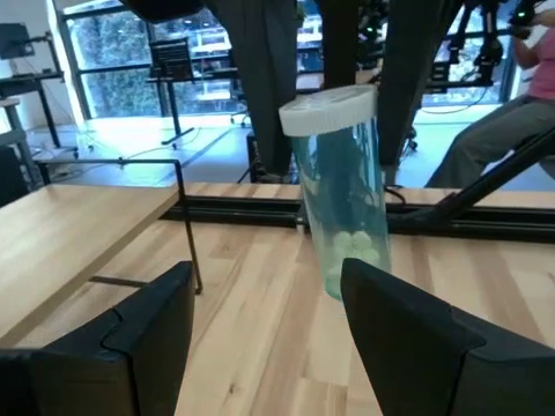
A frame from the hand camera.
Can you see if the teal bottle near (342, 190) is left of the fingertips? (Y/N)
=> N.
